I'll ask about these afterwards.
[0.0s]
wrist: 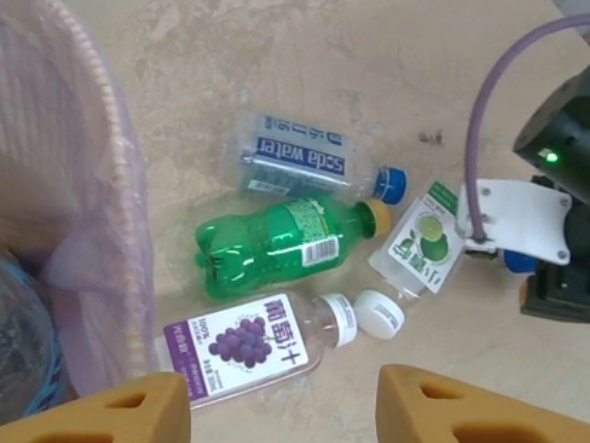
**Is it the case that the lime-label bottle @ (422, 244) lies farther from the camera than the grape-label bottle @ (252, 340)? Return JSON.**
{"answer": true}

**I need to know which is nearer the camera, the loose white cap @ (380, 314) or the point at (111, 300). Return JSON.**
{"answer": "point at (111, 300)"}

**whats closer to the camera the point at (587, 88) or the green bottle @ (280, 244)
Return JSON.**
{"answer": "point at (587, 88)"}

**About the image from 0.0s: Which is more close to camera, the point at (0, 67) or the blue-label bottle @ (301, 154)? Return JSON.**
{"answer": "point at (0, 67)"}

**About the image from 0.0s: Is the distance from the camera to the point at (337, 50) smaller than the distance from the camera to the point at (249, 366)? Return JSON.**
{"answer": false}

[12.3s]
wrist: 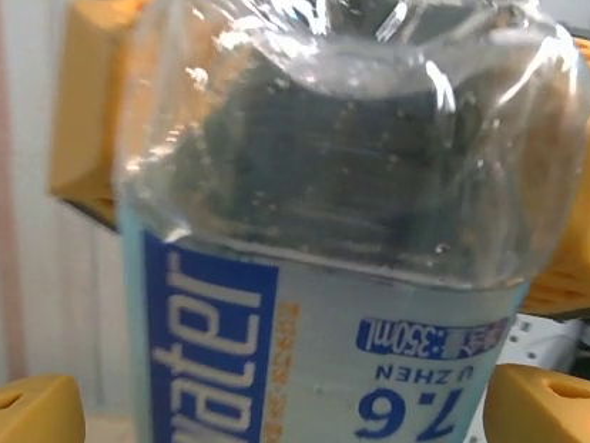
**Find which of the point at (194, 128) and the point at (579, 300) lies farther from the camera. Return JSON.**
{"answer": "point at (579, 300)"}

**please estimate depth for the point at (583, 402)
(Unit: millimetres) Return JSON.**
{"answer_mm": 78}

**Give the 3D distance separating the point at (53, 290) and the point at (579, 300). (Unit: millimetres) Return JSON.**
{"answer_mm": 779}

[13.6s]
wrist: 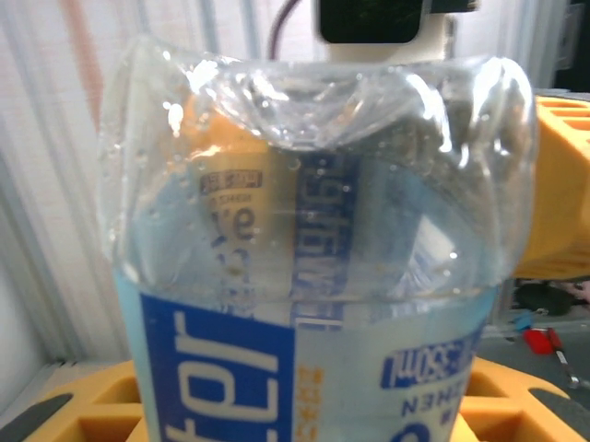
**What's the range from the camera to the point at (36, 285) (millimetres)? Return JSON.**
{"answer_mm": 791}

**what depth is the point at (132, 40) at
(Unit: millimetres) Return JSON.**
{"answer_mm": 611}

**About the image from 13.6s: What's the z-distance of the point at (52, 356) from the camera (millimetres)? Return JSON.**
{"answer_mm": 866}

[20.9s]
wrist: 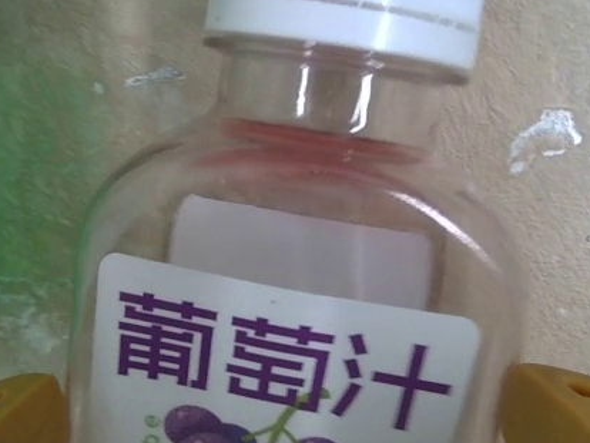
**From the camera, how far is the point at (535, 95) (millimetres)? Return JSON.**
{"answer_mm": 106}

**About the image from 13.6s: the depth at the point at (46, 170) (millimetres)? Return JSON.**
{"answer_mm": 701}

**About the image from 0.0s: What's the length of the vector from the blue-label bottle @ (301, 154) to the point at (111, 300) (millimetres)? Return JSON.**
{"answer_mm": 329}

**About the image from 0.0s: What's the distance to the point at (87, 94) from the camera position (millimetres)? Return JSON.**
{"answer_mm": 141}

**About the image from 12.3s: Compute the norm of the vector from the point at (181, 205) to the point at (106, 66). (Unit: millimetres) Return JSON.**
{"answer_mm": 29}

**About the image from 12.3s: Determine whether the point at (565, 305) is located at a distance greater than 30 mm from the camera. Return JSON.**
{"answer": true}

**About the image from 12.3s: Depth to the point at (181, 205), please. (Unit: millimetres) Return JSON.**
{"answer_mm": 59}

